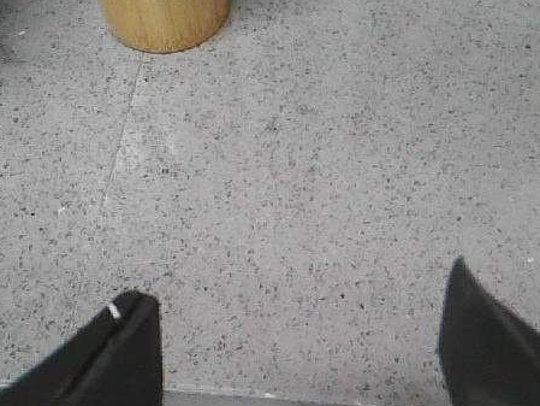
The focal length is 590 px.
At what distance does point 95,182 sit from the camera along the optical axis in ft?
1.059

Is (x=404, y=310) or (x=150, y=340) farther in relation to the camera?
(x=404, y=310)

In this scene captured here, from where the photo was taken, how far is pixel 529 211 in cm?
30.7

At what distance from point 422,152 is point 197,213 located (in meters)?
0.128

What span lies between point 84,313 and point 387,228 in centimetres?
15.5

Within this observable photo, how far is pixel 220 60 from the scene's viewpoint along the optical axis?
0.360 meters

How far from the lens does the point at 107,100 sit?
34.8 centimetres

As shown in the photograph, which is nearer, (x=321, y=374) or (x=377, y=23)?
(x=321, y=374)

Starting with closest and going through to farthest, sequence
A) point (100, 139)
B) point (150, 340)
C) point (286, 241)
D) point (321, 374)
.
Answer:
point (150, 340) → point (321, 374) → point (286, 241) → point (100, 139)

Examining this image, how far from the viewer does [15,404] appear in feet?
0.256

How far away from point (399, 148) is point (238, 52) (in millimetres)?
117

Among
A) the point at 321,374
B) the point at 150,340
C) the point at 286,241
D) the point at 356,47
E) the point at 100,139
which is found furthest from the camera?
the point at 356,47

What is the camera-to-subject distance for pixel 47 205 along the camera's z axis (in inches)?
12.49

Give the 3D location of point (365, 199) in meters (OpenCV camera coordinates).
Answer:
(0.050, -0.002, 0.313)

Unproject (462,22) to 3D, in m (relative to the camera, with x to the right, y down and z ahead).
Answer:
(0.123, -0.115, 0.371)

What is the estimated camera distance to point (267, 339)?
0.281m

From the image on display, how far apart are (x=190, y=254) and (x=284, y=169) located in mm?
69

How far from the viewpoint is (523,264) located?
0.294 metres

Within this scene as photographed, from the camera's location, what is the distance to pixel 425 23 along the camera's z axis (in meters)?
0.371

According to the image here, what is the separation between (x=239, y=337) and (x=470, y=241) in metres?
0.125

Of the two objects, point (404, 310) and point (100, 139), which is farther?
point (100, 139)

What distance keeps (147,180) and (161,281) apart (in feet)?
0.194

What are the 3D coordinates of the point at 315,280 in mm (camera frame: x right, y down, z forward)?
(23, 38, 293)
